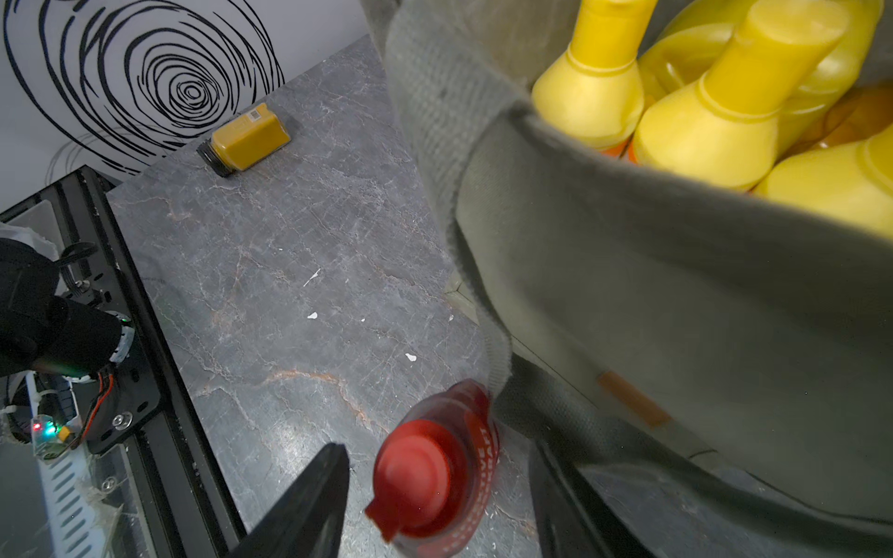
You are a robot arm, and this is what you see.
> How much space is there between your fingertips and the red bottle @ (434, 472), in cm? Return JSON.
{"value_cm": 0.8}
